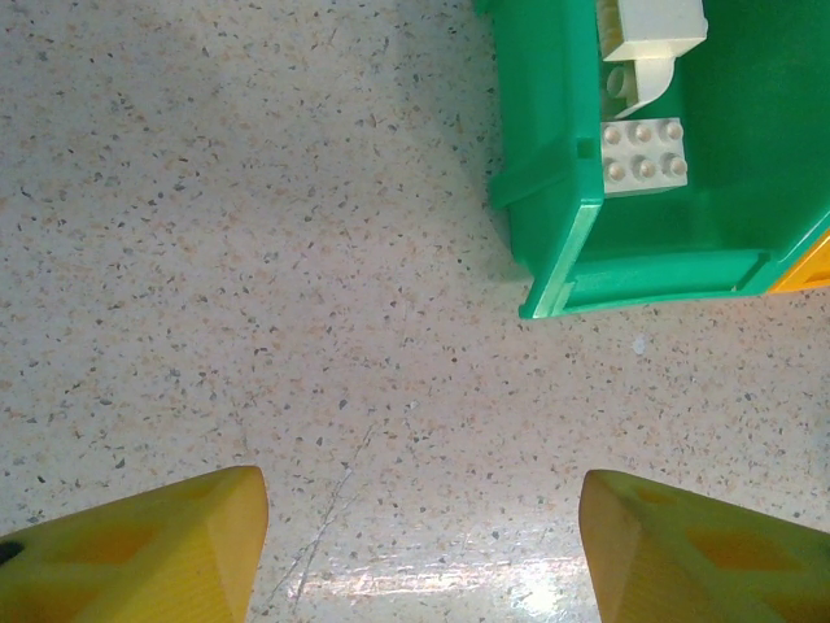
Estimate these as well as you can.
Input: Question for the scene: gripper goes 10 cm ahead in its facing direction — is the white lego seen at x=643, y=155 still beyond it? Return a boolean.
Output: true
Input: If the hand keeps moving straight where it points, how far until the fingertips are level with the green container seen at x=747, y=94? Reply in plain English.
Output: Still 17.6 cm.
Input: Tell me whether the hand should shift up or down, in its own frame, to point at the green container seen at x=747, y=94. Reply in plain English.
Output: Shift up.
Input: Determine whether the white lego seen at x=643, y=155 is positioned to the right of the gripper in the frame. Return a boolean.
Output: true
